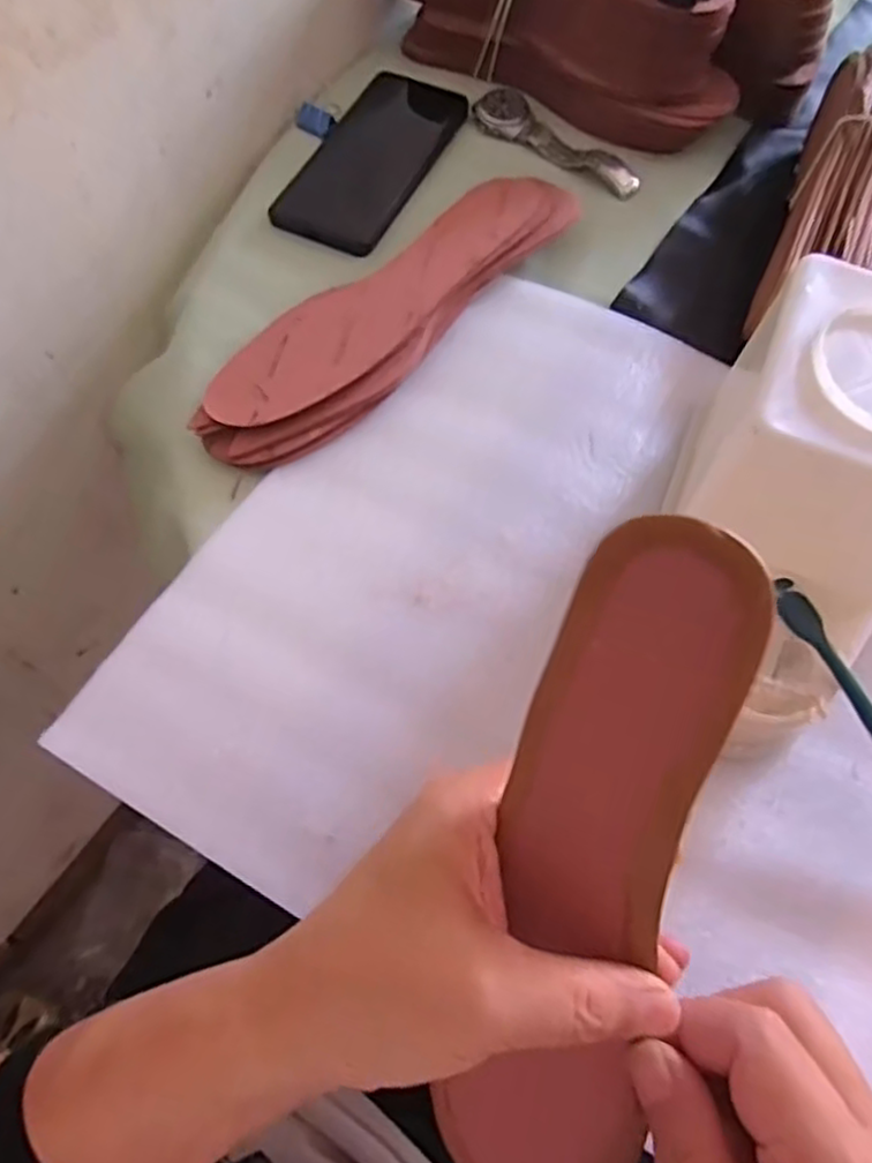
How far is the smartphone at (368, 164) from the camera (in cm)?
54.3
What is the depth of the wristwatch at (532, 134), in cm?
54.9
